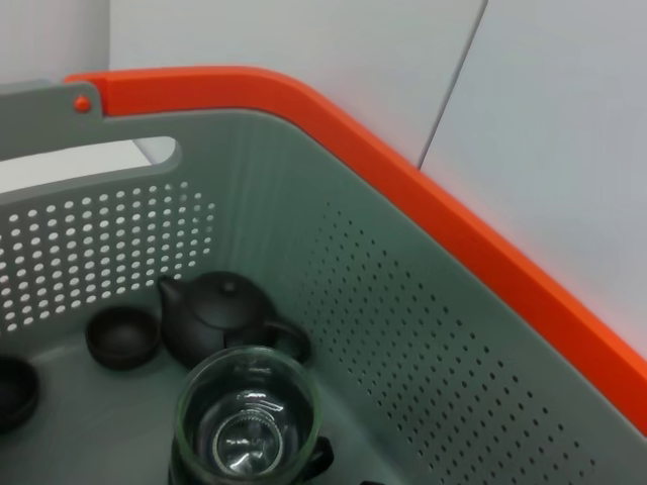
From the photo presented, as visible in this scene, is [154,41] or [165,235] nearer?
[165,235]

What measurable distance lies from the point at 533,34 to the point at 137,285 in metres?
0.310

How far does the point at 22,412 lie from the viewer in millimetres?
374

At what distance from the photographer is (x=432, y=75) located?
13.18 inches

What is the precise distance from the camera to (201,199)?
1.400ft

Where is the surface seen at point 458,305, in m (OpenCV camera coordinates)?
(0.071, 0.033, 0.337)

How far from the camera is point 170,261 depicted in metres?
0.448

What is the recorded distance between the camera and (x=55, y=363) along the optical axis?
0.421 meters

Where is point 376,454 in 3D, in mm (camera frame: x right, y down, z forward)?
(32, 144, 425)

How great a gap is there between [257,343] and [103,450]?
0.386 ft

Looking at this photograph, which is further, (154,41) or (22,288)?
(154,41)

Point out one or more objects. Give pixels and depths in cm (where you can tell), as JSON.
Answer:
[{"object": "dark teapot", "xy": [225, 315], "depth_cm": 42.5}, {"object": "glass cup", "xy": [248, 425]}, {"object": "small dark teacup", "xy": [123, 335], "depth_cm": 43.7}]

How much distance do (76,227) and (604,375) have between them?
1.012ft

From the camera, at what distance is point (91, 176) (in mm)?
375

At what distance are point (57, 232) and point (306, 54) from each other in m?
0.197

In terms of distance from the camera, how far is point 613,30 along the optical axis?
0.258 metres

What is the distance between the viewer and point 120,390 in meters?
0.417

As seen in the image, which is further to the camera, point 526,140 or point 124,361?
point 124,361
